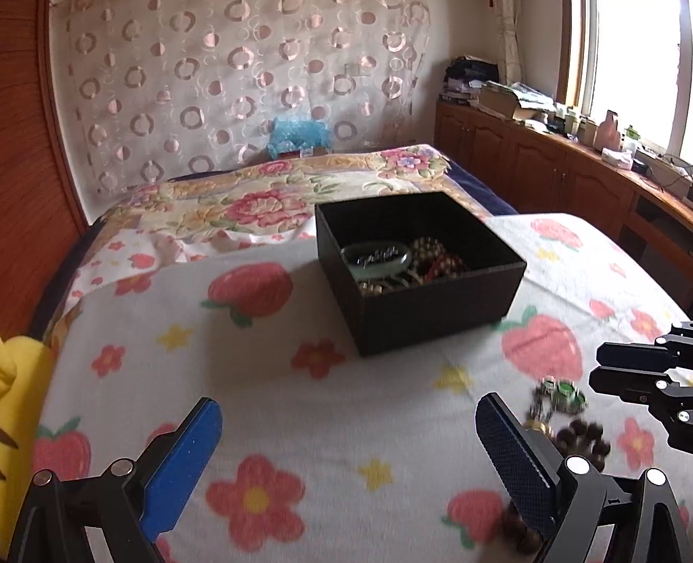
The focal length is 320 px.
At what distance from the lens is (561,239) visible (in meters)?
0.349

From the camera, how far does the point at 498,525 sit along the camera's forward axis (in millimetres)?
120

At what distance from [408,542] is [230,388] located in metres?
0.143

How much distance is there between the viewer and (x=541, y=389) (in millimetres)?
186

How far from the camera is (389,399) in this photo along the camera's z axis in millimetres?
189

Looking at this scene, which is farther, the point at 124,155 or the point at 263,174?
the point at 124,155

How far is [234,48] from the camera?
4.728 ft

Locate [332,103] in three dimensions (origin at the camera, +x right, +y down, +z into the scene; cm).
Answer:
(-9.3, -113.8, 184.4)

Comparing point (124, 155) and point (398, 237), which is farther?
point (124, 155)

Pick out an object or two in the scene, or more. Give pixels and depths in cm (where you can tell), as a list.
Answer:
- flowered bedspread (256, 198): 109.7 cm
- wooden cabinet (567, 177): 118.4 cm
- black open box (419, 277)
- green bangle (377, 261)
- brown bead bracelet (582, 437)

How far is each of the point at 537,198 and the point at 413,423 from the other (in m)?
1.620

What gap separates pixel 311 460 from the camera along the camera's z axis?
0.519 ft

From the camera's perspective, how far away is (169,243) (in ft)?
2.641

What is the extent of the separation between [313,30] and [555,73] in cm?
146.5

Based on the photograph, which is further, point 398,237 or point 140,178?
point 140,178

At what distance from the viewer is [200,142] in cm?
172.1

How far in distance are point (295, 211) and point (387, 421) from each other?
89.9 centimetres

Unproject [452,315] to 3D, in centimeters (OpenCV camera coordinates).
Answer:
(7.3, 2.3, 21.3)
